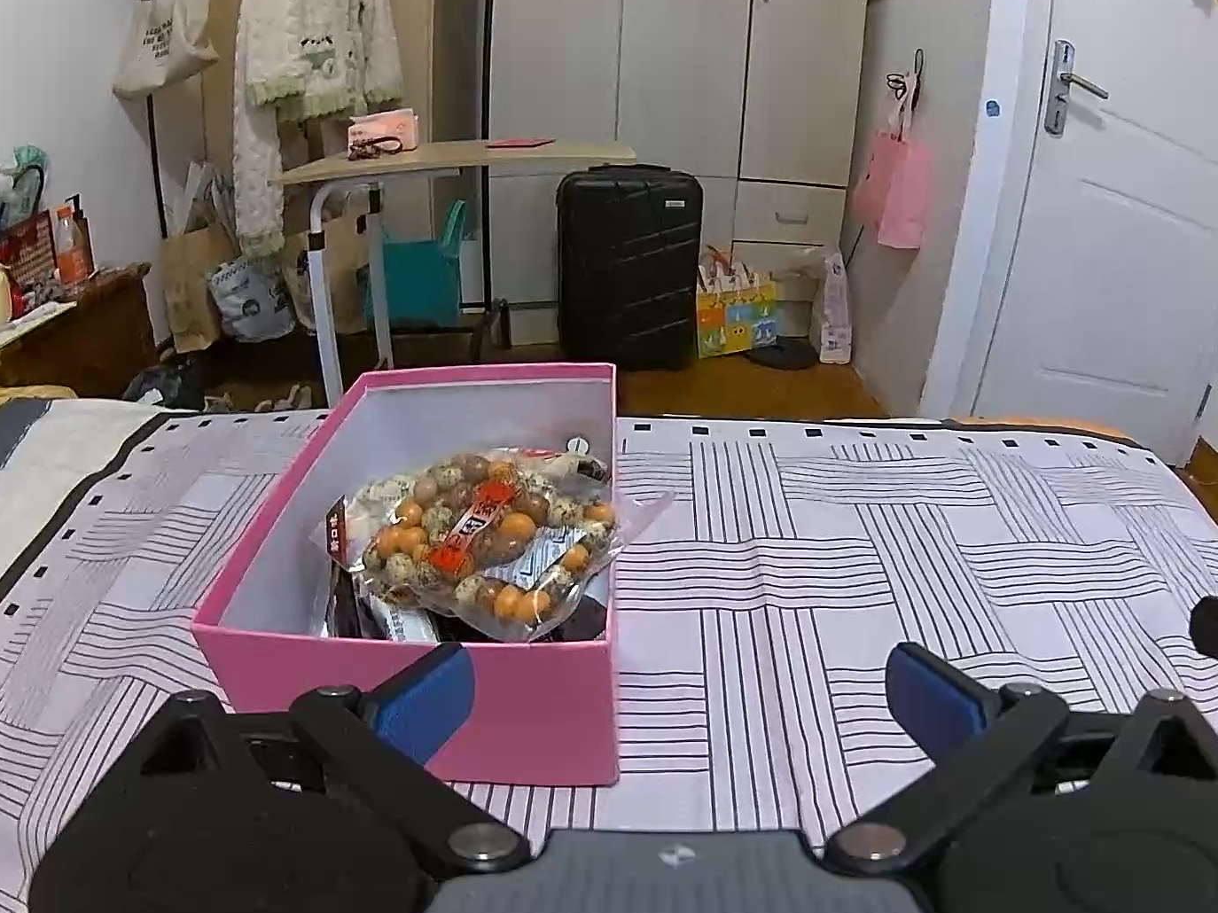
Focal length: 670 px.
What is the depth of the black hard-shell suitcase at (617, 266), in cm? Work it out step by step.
True size ≈ 34.4 cm
Endpoints: (560, 266), (697, 266)
Apparent size = 697 - 560 = 137 px
Depth = focal length * true size / apparent size = 670 * 34.4 / 137 = 168.2 cm
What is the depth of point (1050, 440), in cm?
65.0
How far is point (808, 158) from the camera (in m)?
1.70
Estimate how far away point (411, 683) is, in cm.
11.1
